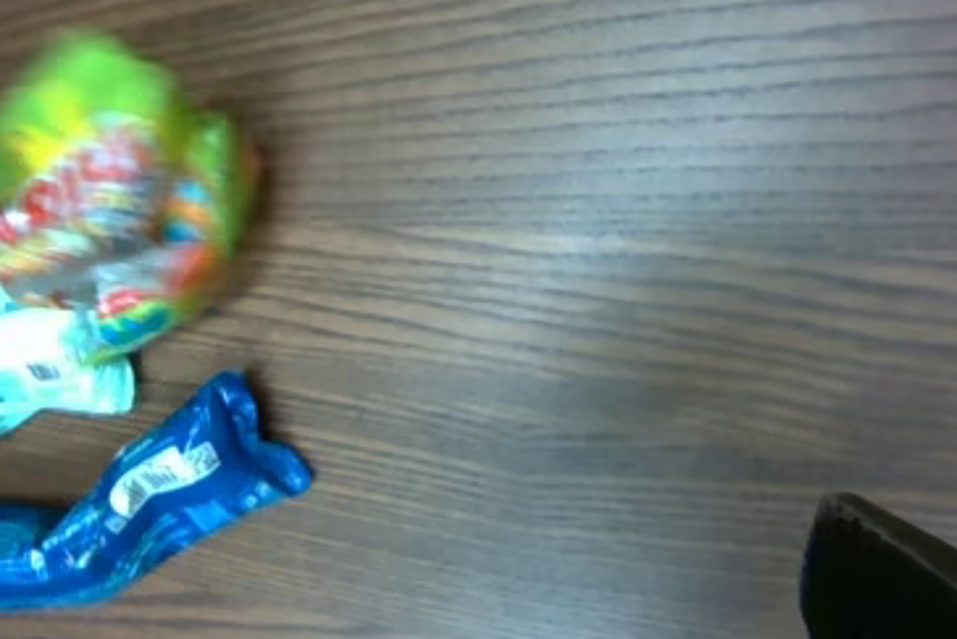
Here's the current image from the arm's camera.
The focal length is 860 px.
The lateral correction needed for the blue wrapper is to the left.
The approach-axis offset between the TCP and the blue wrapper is 19.5 cm.
